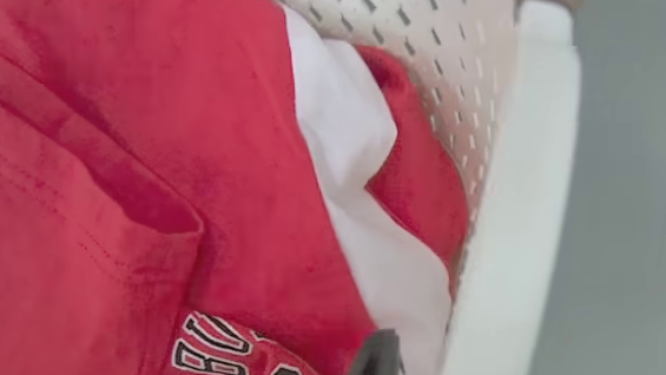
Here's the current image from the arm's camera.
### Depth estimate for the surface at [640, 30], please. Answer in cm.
~22.0cm

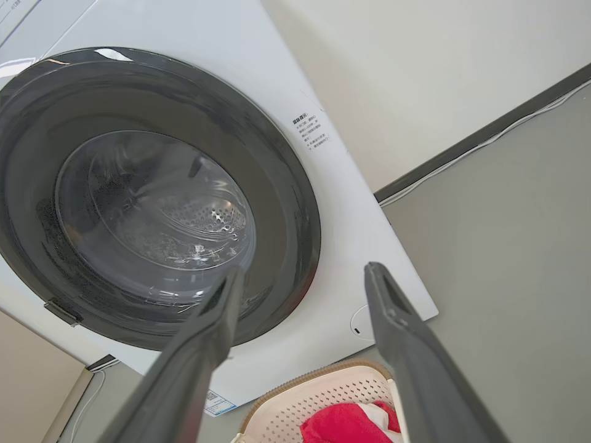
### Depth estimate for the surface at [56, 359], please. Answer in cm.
~130.2cm

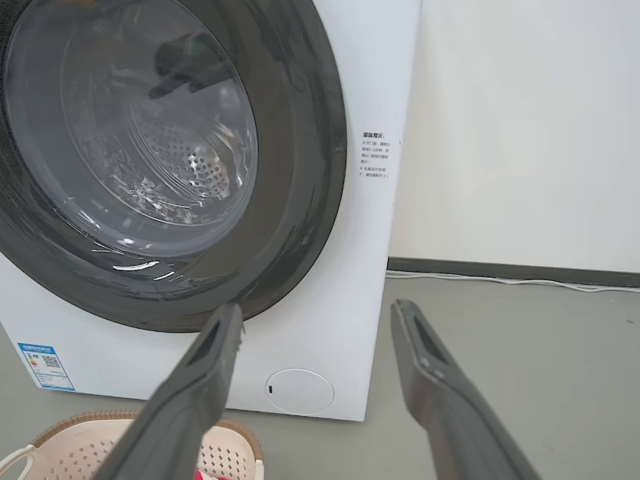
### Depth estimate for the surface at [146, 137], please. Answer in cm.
~45.2cm

